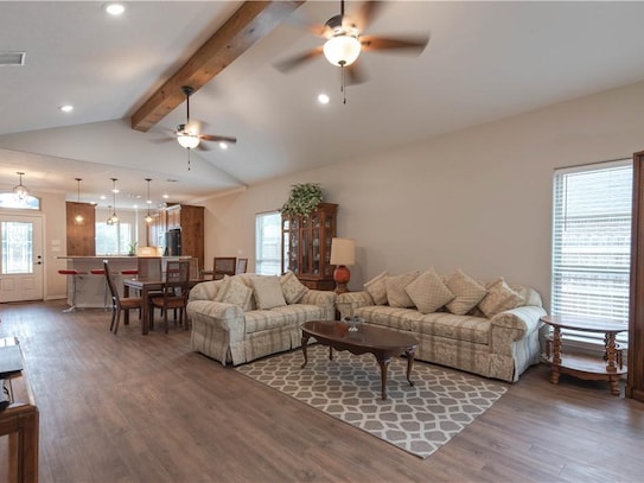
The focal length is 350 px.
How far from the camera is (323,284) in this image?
5.88 metres

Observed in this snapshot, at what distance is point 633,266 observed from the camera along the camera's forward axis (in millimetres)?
2929

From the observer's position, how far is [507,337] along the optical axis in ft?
10.8

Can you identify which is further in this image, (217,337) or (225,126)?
(225,126)

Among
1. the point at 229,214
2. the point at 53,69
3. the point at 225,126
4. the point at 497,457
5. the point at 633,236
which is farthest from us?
the point at 229,214

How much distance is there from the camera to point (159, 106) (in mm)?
5031

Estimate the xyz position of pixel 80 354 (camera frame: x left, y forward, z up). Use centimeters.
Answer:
(291, 432, -136)

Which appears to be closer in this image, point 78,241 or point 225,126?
point 225,126

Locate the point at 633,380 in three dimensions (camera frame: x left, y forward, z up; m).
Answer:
(-2.65, 2.91, -1.18)

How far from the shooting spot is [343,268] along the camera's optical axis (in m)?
5.47

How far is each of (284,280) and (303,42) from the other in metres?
2.97

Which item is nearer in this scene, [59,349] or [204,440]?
[204,440]

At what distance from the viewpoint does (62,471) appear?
6.84 feet

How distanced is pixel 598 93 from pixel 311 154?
404 cm

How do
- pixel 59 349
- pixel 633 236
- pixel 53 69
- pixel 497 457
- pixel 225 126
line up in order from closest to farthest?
pixel 497 457 → pixel 633 236 → pixel 53 69 → pixel 59 349 → pixel 225 126

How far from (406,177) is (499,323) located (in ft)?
8.61

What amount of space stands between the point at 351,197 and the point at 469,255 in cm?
226

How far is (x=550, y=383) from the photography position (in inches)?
129

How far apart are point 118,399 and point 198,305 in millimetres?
1341

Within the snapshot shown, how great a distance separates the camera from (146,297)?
5.36m

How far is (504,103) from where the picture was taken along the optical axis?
398 centimetres

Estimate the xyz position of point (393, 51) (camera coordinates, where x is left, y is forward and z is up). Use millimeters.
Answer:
(-543, 2658, 1442)

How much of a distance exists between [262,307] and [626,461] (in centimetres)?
358
